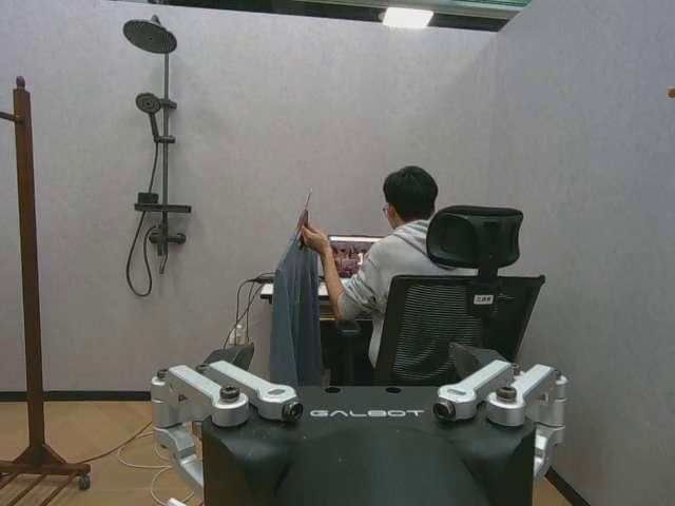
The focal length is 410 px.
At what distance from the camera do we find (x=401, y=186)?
143.5 cm

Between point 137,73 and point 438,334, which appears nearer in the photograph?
point 438,334

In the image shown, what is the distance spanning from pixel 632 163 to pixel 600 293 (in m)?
0.48

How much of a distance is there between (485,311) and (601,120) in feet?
3.42

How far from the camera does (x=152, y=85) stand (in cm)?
222.8

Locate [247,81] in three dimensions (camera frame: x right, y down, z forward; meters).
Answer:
(-0.472, -0.961, 2.268)

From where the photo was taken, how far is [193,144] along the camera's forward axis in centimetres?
227.5

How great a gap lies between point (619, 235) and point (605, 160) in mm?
292

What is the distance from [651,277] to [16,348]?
3.00m

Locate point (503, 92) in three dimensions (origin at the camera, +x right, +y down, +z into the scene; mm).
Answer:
(944, -908, 2277)

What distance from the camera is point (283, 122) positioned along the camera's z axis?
2.31m

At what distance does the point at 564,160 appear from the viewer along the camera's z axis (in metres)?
1.75

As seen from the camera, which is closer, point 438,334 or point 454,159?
point 438,334

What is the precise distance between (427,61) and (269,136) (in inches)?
39.16

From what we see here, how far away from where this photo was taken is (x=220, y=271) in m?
2.35

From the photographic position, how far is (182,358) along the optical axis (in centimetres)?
236.2

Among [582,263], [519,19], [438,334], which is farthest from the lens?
[519,19]

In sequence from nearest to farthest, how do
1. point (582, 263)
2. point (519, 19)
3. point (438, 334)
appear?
point (438, 334), point (582, 263), point (519, 19)

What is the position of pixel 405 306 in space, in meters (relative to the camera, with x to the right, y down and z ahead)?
(0.197, 0.137, 1.125)

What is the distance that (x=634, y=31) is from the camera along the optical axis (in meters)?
1.43

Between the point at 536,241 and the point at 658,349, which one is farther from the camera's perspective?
the point at 536,241

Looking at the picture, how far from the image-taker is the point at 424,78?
234.8cm

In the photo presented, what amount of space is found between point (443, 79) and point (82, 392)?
8.978 feet
